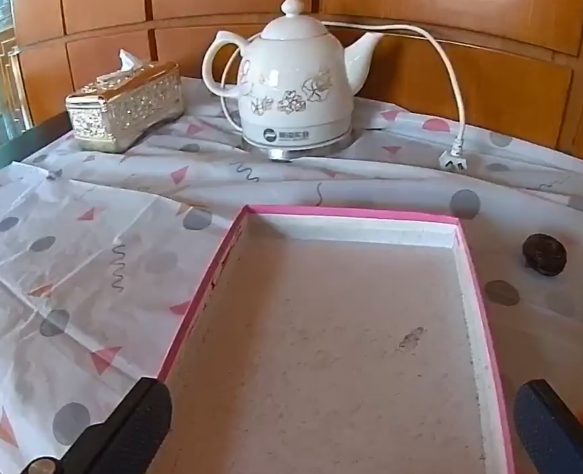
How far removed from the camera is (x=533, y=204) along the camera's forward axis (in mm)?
367

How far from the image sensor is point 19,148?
0.675 metres

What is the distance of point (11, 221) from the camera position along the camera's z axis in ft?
1.462

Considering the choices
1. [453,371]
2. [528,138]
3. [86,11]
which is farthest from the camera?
[86,11]

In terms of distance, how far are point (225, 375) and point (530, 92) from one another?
49.7 cm

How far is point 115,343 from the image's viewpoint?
0.277m

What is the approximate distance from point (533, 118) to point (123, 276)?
52.6 centimetres

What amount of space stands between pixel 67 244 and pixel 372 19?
0.487 meters

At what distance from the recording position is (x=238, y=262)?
0.341m

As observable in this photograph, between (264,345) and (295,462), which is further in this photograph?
(264,345)

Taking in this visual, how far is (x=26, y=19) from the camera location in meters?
0.962

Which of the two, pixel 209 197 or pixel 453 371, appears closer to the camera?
pixel 453 371

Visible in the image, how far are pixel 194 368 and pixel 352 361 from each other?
103 millimetres

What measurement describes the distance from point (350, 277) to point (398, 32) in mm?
384

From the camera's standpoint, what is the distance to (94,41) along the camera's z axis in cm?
84.2

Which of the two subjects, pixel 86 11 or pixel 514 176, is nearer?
pixel 514 176

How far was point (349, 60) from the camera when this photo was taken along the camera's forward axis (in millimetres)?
473

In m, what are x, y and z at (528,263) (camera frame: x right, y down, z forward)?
(0.205, 0.021, 0.315)

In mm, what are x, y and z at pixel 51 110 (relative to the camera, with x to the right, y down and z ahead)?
(-785, -410, 1123)

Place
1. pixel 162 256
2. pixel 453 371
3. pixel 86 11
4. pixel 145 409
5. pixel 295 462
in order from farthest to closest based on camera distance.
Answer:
pixel 86 11 > pixel 162 256 > pixel 453 371 > pixel 295 462 > pixel 145 409

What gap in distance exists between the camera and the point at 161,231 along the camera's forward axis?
395 mm

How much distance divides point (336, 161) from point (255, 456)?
34.0cm

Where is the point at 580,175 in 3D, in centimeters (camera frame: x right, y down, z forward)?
(36.7, -8.6, 43.0)
